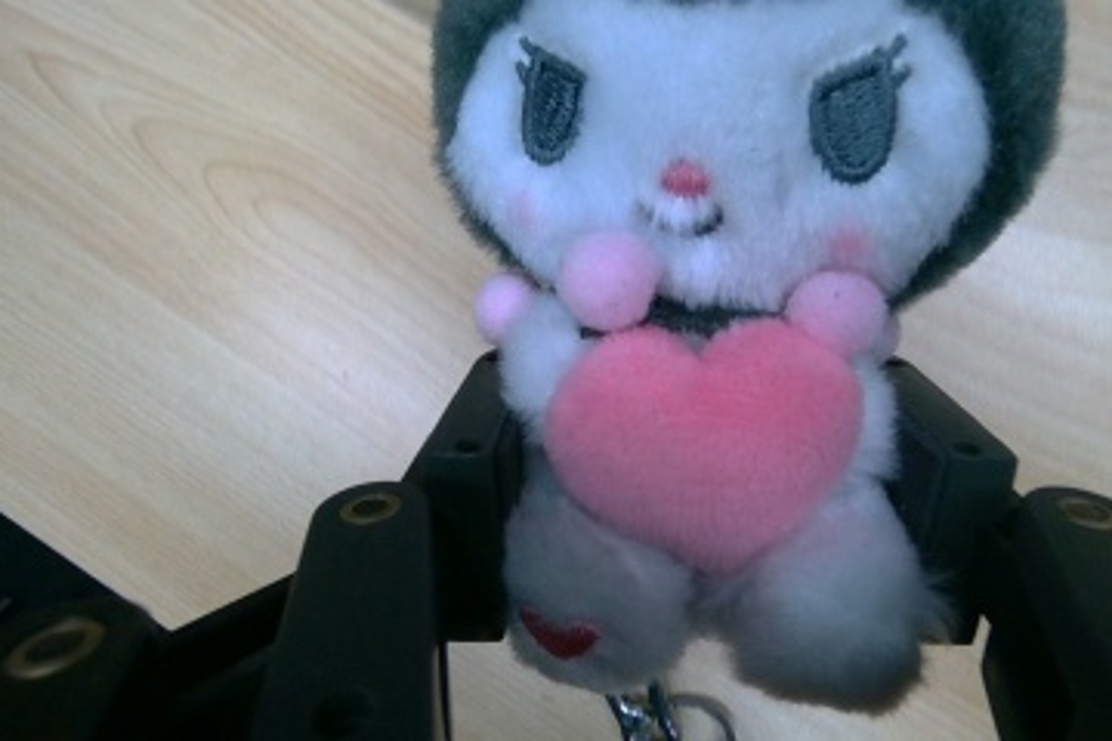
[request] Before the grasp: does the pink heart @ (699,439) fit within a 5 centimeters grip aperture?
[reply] yep
